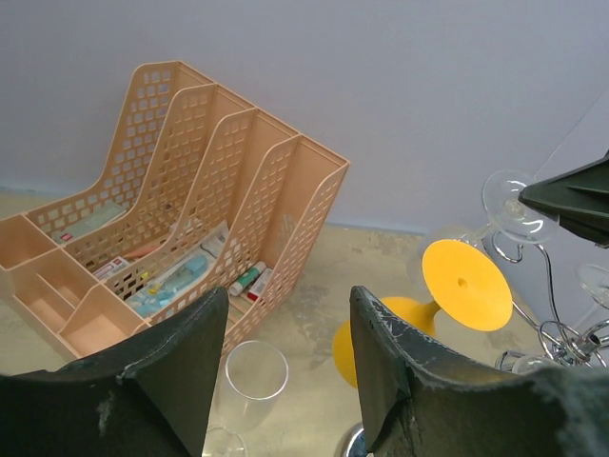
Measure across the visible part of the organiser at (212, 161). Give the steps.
Actual size ≈ 40.4 cm
Edges: (61, 350), (271, 116)
Size in pixels = √((271 − 61)² + (350 − 116)²) = 314 px
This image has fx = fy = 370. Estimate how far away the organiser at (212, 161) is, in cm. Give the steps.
Depth = focal length × actual size / size in pixels = 370 × 40.4 / 314 = 47.6 cm
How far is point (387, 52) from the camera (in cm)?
63.6
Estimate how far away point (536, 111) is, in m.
0.786
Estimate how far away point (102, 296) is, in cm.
46.1
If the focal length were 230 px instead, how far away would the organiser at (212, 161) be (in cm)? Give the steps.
Depth = focal length × actual size / size in pixels = 230 × 40.4 / 314 = 29.6 cm
